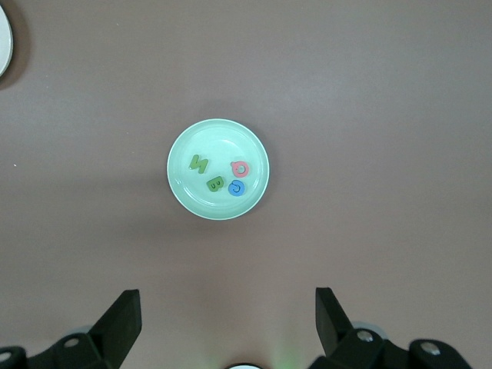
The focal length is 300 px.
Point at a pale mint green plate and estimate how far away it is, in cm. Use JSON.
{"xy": [211, 143], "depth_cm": 58.8}
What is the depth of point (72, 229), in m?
0.631
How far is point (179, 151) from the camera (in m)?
0.581
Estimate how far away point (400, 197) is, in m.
0.606
